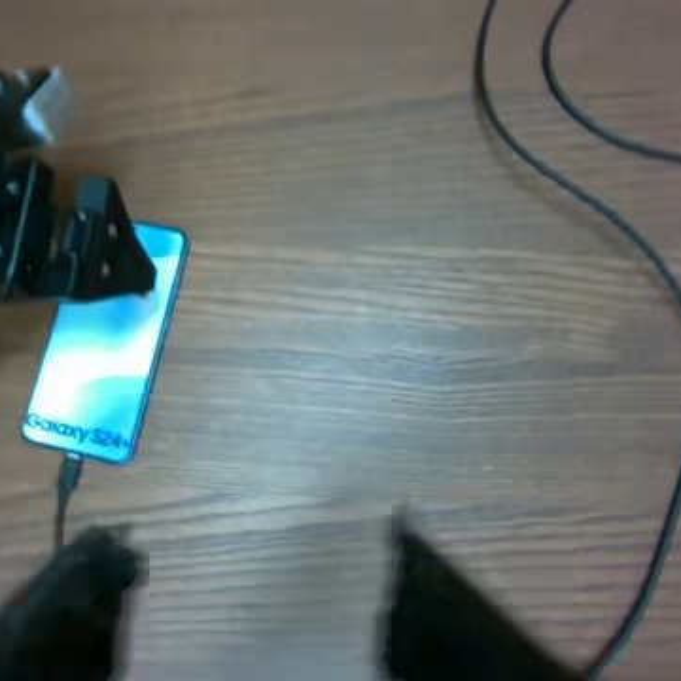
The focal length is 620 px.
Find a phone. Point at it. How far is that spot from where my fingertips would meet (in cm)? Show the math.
Where the fingertips would meet: pixel (263, 563), depth ≈ 9.5 cm
Phone: pixel (84, 422), depth ≈ 39.1 cm
Forward = object depth - fingertip depth = 39.1 - 9.5 = 29.6 cm
Right of the fingertips ≈ -11.5 cm
Down from the fingertips ≈ 1.9 cm
Distance = sqrt(forward^2 + right^2 + down^2) = sqrt(29.6^2 + (-11.5)^2 + 1.9^2) = 31.8 cm
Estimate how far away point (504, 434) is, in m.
0.378
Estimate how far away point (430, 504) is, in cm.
37.3
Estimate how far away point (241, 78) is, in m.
0.445
